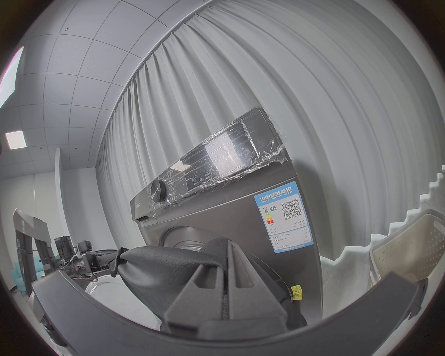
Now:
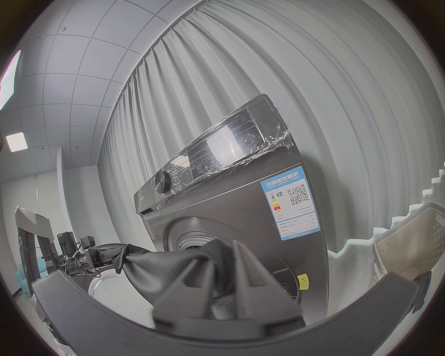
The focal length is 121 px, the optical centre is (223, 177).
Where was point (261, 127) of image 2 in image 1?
[255, 142]
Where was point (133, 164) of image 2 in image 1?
[131, 168]
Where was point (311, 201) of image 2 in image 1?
[304, 215]
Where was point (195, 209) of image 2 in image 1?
[190, 220]
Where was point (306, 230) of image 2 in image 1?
[299, 243]
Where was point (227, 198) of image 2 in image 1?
[221, 210]
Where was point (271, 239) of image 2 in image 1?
[264, 251]
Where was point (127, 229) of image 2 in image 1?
[123, 234]
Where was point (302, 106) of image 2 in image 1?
[299, 114]
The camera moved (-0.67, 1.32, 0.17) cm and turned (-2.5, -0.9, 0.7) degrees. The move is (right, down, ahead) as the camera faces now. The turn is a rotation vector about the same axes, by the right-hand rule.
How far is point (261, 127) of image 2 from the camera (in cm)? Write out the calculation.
Same point in image 1: (255, 142)
Lens distortion: small
Corrected for the turn = (255, 142) rotated by (2.5, 0.9, -0.7) degrees = (257, 136)
Parallax in y = 136 - 127 = 9 px, too small to triangulate
Depth by eye: about 16.4 cm
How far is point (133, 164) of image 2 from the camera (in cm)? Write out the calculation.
Same point in image 1: (131, 168)
Lens distortion: too large to triangulate
Depth by eye: about 133.1 cm
